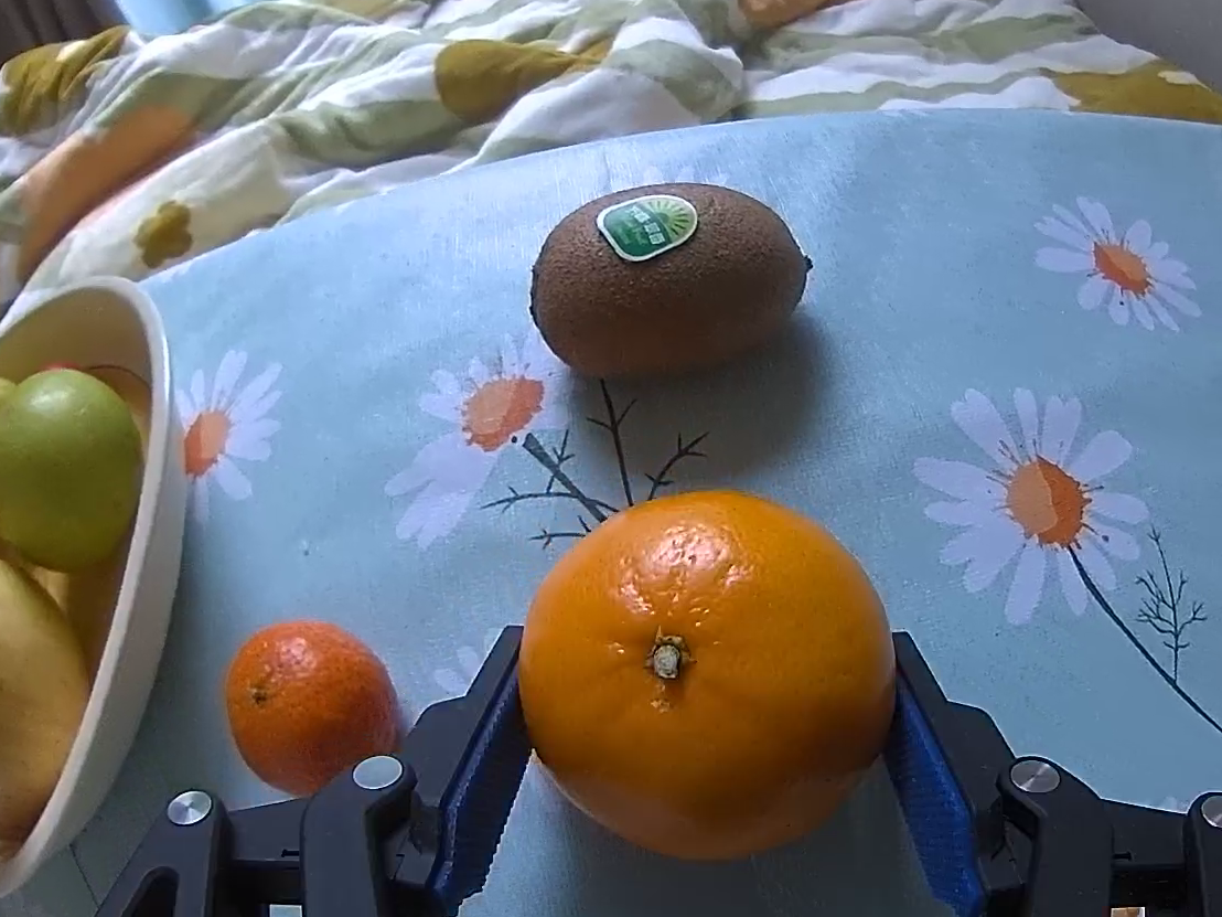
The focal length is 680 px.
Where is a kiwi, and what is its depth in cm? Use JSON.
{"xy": [668, 276], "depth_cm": 13.8}
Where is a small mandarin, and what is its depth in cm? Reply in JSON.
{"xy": [310, 703], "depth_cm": 10.0}
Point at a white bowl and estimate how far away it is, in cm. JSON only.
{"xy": [152, 500], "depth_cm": 11.2}
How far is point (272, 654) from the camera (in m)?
0.104
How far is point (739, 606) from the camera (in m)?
0.087
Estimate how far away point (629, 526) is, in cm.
9.8
